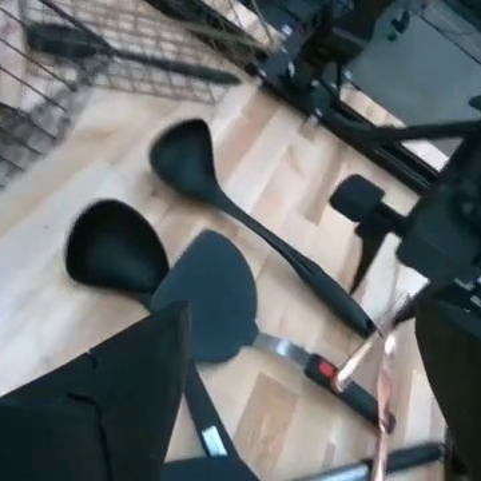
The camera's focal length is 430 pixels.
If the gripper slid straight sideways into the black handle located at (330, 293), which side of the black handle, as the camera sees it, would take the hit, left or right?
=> left
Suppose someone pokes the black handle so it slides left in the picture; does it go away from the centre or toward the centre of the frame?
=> toward the centre
